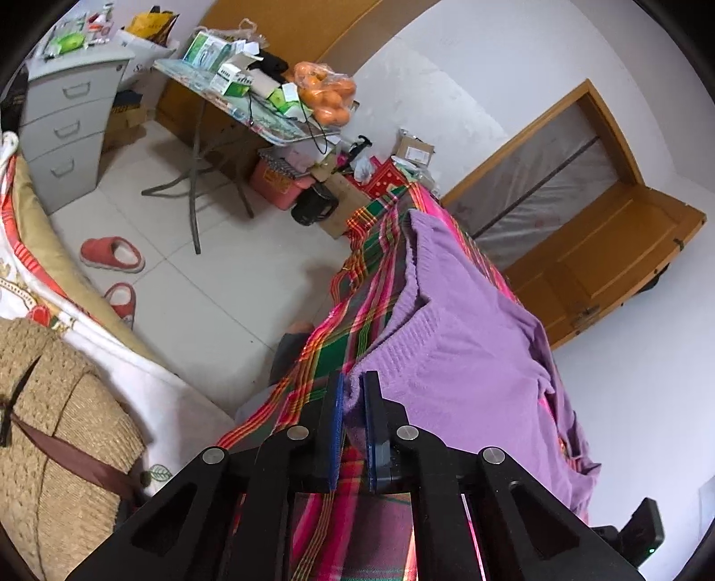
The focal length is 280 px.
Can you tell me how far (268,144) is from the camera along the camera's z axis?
1217mm

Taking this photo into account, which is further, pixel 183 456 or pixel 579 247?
pixel 579 247

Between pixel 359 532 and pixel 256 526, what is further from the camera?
pixel 359 532

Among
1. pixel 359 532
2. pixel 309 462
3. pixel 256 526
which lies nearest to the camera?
pixel 256 526

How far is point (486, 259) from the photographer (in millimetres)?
657

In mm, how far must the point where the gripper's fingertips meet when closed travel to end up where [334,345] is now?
113

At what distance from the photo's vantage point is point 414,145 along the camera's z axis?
1.35 m

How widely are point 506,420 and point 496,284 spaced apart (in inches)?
16.70

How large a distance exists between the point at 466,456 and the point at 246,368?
86.6cm

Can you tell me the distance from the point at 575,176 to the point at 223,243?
236.1 centimetres

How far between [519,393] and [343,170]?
1.57m

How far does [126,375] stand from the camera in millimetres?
262

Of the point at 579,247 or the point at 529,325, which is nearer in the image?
the point at 529,325

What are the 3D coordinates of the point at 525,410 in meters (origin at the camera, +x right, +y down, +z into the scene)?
(0.186, 0.113, 0.243)

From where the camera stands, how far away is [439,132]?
1355 millimetres

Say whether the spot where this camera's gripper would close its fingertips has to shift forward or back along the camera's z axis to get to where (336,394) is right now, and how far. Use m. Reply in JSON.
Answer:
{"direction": "back", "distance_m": 0.027}

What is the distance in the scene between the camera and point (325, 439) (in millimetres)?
79

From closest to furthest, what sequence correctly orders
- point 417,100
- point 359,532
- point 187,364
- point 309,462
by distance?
1. point 309,462
2. point 359,532
3. point 187,364
4. point 417,100

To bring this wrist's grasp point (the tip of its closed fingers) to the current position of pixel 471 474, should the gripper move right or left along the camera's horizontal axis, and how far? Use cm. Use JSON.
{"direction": "right", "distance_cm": 3.4}

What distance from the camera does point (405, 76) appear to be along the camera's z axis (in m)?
1.19

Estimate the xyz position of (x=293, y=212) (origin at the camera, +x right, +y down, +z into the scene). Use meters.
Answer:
(-0.343, -0.531, 1.450)

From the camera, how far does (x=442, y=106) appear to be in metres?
1.25

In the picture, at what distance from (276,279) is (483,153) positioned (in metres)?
1.40

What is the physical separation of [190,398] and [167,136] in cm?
157.3

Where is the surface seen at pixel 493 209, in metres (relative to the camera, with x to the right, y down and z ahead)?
(1.034, -0.729, 1.789)

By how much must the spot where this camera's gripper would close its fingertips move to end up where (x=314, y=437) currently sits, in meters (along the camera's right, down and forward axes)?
(-0.012, 0.006, -0.052)

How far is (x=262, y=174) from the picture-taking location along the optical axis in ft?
4.22
